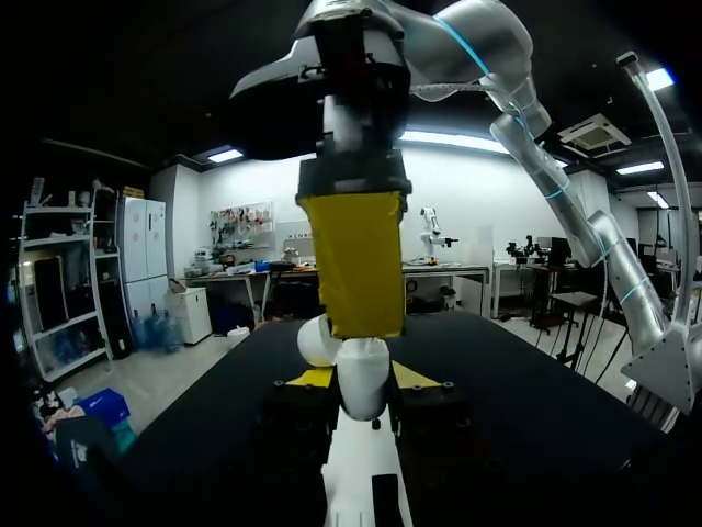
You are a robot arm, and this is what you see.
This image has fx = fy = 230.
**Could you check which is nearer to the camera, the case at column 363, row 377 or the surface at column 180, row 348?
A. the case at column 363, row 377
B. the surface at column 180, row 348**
A

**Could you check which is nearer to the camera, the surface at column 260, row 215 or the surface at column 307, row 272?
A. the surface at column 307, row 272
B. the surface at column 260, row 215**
A

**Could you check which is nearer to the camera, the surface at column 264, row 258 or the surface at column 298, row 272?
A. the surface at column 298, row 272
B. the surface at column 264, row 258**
A

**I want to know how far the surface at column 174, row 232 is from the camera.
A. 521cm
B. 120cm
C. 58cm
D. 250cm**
D

